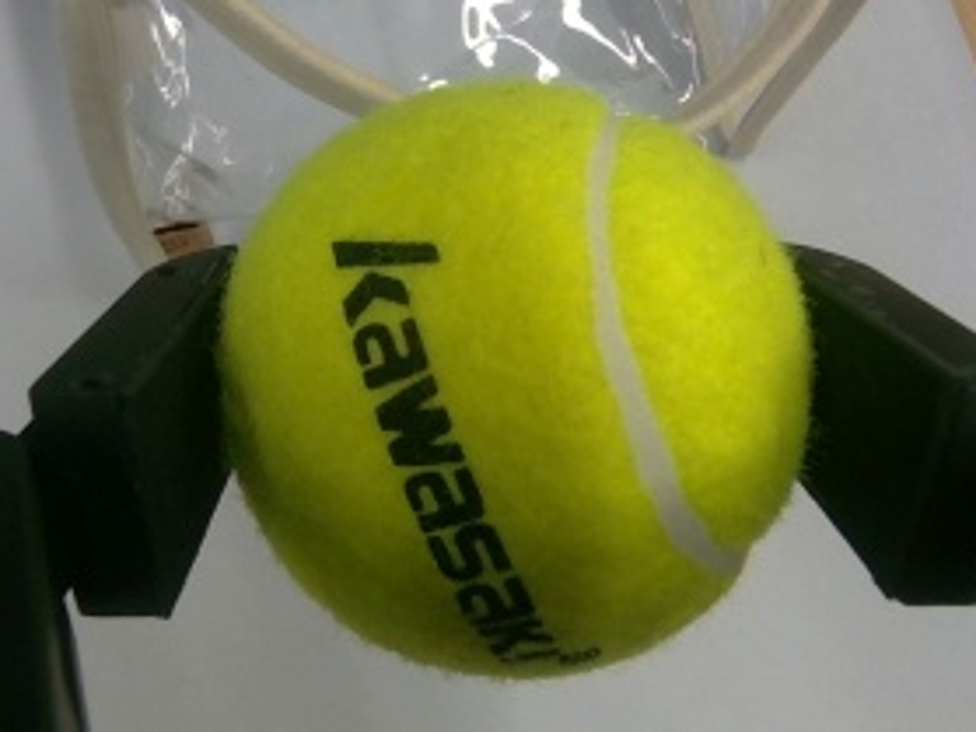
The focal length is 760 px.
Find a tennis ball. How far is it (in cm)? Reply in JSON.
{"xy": [515, 358], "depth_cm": 6.8}
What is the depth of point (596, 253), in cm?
6.8
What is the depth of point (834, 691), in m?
0.30
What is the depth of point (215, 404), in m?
0.09
